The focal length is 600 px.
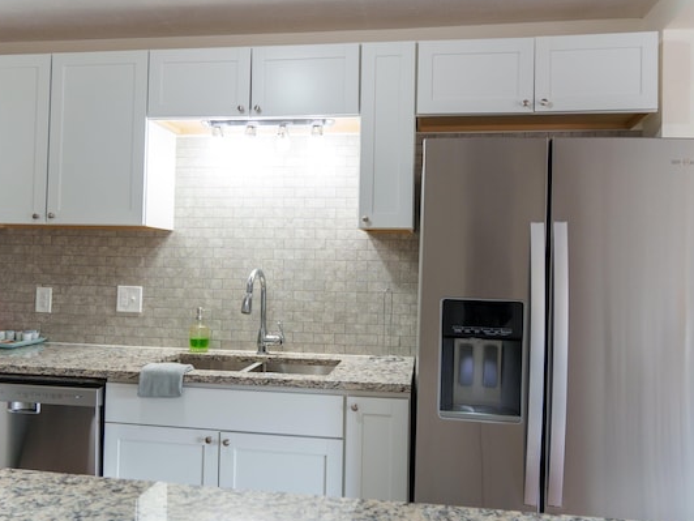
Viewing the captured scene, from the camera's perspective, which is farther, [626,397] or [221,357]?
[221,357]

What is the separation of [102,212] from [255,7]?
1.10 meters

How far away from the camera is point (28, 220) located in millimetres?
2656

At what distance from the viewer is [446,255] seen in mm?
2030

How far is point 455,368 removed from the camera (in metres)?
2.06

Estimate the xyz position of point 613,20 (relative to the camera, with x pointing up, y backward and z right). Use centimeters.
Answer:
(104, -262, 115)

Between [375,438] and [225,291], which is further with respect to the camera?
[225,291]

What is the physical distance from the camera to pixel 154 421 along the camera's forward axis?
2249 mm

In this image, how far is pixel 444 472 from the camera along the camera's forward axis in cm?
202

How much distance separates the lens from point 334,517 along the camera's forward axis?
86 cm

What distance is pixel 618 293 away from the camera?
6.37 ft

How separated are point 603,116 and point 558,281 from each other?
92cm

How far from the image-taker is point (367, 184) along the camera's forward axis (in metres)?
2.44

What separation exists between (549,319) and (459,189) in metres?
0.51

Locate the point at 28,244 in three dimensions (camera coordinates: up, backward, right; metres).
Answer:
(0.08, -3.00, -1.61)

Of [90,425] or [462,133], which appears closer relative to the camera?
[90,425]

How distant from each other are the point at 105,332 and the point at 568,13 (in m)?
2.58

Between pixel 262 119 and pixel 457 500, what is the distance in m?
1.65

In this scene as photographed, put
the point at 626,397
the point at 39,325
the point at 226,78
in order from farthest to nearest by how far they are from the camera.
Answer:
the point at 39,325 → the point at 226,78 → the point at 626,397

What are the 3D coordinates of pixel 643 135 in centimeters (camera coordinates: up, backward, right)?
(53, -257, 125)

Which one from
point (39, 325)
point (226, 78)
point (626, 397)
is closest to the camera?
point (626, 397)

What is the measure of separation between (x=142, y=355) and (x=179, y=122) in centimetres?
105

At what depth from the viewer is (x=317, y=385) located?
2162 millimetres
